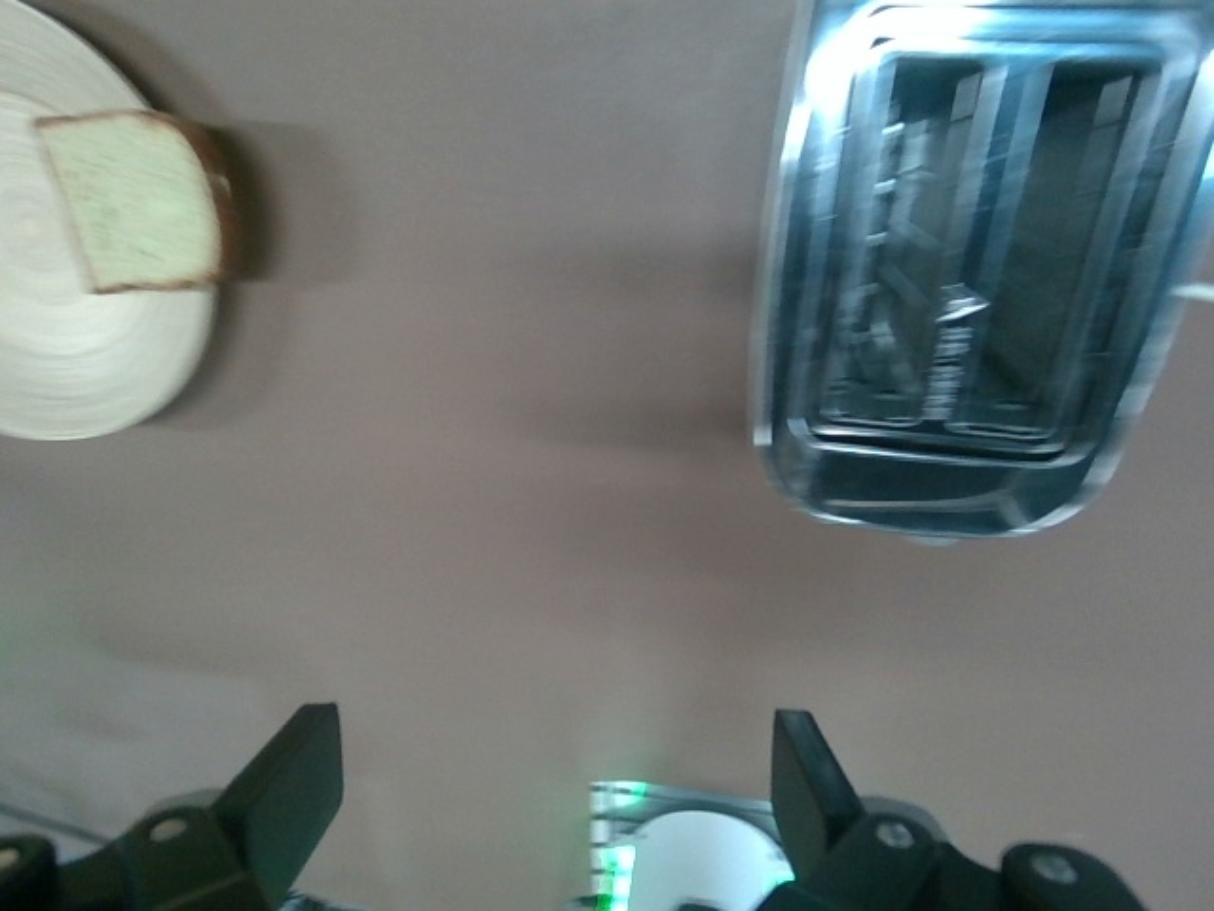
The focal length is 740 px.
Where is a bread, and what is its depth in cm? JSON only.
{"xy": [141, 179], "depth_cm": 48.4}
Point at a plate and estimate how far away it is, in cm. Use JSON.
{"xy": [90, 361], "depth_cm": 58.2}
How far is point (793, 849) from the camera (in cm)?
13.1
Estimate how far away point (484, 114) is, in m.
0.463
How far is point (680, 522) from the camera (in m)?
0.557
